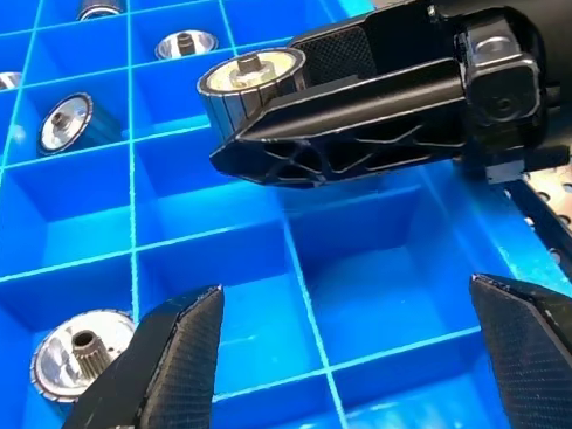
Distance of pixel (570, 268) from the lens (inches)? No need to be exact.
Somewhere near 7 inches.
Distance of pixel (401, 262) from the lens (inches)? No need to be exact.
Somewhere near 7 inches.
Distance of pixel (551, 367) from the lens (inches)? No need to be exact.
Somewhere near 3 inches.
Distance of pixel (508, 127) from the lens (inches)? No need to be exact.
Somewhere near 4 inches.
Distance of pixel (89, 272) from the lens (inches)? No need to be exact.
Somewhere near 6 inches.
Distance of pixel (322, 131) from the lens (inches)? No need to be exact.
Somewhere near 5 inches.
